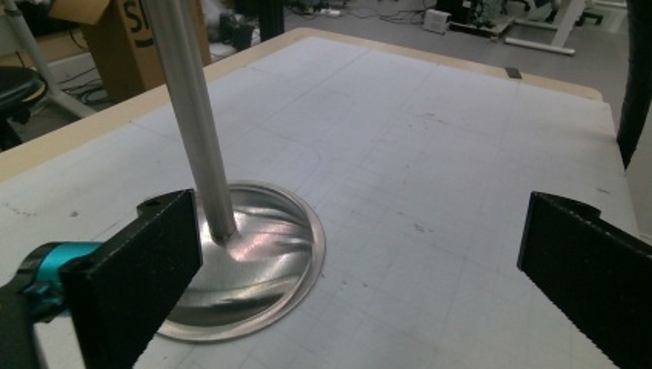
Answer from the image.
- How much distance lies between pixel (109, 226) and pixel (611, 125), point to point? (Unit: cm) Answer in JSON.
- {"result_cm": 57.4}
- depth of pixel (228, 285)
(Unit: cm) Answer in JSON.
- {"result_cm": 22.3}
- Who's closer to the camera, pixel (578, 251) or pixel (611, 125)? Answer in JSON.
- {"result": "pixel (578, 251)"}
- Let me know the depth of pixel (93, 139). (Unit: cm) Answer in JSON.
- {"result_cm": 36.2}
- Tell me how far into the scene pixel (139, 305) sits, measured from the camera. (Unit: cm) Answer in JSON.
- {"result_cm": 6.6}
- Distance from camera to pixel (325, 77) minus distance to pixel (109, 226): what is it? (Unit: cm) Answer in JSON.
- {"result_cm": 23.5}
